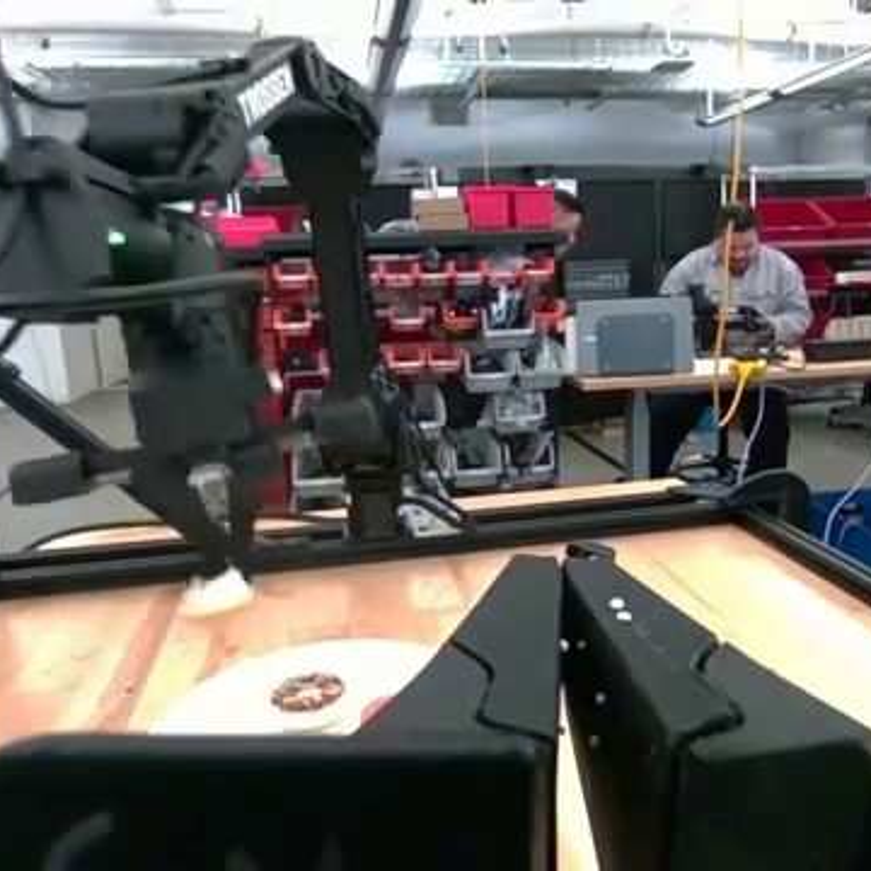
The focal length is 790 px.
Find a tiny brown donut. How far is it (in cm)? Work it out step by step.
Location: (308, 693)
Opposite edges: (272, 693), (342, 693)
Size in the image = 342 - 272 = 70 px
Actual size ≈ 4.3 cm
Distance from the camera = focal length · actual size / size in the image = 790 · 4.3 / 70 = 48.5 cm
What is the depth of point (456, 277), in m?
2.18
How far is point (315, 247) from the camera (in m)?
0.66
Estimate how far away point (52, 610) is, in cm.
64.3
